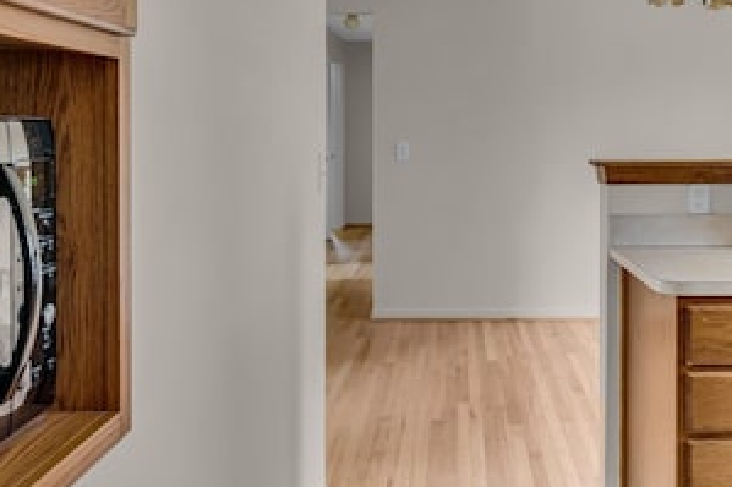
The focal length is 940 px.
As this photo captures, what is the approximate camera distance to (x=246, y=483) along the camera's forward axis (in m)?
2.06

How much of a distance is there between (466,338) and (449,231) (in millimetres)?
826

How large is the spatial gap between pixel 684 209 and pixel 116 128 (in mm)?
2041

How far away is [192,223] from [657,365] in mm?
1409

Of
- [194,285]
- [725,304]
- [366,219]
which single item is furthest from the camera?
[366,219]

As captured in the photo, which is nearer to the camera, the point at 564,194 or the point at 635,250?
the point at 635,250

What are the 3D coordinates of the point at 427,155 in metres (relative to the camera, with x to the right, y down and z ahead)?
(0.40, -0.58, 6.11)

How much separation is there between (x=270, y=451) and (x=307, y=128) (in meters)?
0.94

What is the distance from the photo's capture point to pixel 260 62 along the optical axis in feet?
6.95

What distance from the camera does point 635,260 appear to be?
2.62m

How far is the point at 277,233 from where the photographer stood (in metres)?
2.33

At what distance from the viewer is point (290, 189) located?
2.50 m

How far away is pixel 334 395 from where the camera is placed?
4.53 metres

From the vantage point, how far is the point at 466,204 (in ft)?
20.1

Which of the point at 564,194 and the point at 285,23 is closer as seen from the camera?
the point at 285,23

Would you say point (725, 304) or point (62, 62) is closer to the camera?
point (62, 62)

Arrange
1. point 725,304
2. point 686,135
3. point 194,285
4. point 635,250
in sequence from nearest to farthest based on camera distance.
1. point 194,285
2. point 725,304
3. point 635,250
4. point 686,135

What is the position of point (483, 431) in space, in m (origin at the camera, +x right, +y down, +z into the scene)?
(0.49, 0.77, 3.92)

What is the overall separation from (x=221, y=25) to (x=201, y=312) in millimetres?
532

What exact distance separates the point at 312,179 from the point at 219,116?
1102 millimetres

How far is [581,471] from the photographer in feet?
11.4

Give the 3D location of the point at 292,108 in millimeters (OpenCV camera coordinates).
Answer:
(-192, -360, 2509)

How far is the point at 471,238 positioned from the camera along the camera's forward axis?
20.1ft
